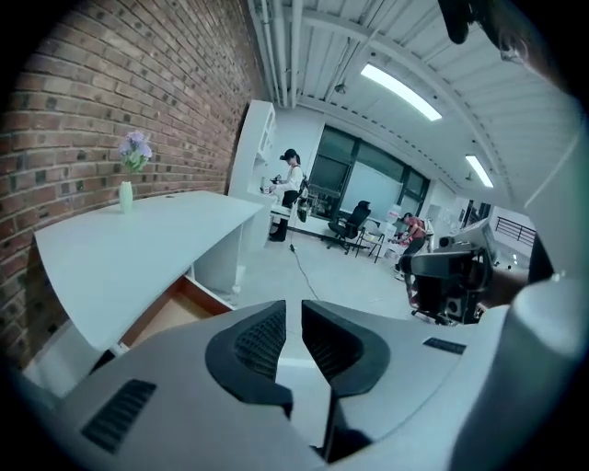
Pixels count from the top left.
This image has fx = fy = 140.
Input: Give the pixel coordinates of a person. If it isn't there, say none.
Output: [289, 179]
Input: I want to know how far the surface at [188, 182] is from the surface at [318, 259].
Output: 2.05 meters.
Input: Tell me the distance from the viewpoint to the surface at [318, 235].
Output: 3.41 meters.
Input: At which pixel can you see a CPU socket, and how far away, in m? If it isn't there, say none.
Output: none
